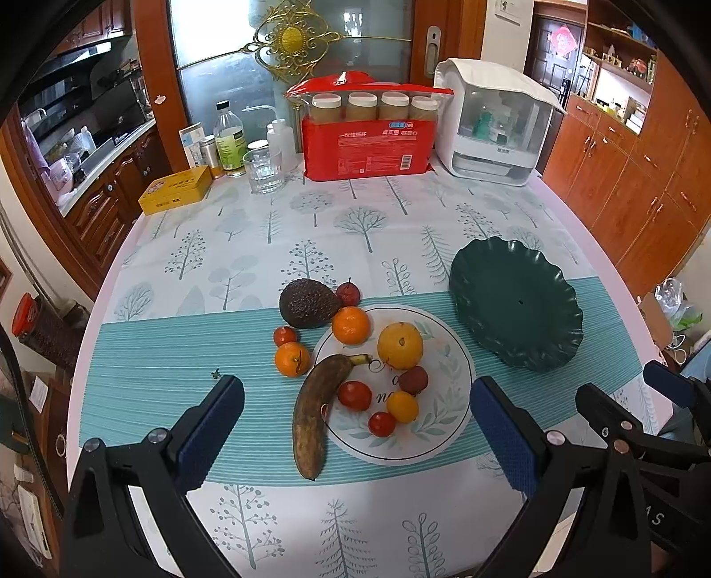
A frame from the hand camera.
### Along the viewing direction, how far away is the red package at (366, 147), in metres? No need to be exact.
~0.49 metres

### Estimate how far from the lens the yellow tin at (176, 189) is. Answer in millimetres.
~494 millimetres

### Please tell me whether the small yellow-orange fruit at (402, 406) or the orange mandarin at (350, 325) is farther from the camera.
the orange mandarin

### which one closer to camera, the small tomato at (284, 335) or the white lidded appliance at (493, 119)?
the small tomato

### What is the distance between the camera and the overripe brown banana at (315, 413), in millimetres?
~256 millimetres

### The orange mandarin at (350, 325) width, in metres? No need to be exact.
~0.05 metres

